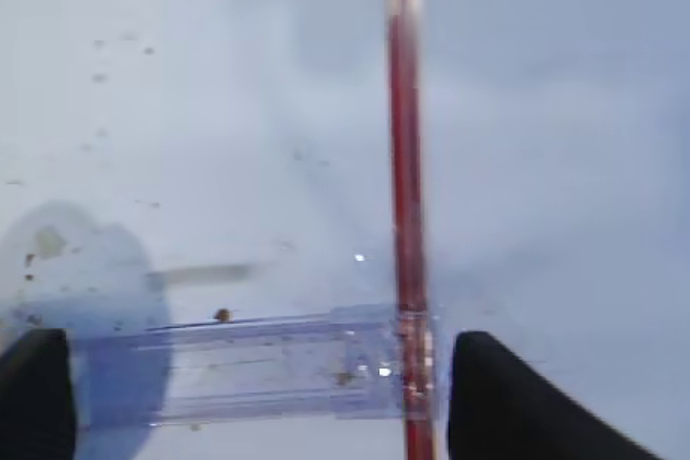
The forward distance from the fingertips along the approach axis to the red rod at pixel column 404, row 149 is 0.146 metres.
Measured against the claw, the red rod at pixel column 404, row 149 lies right.
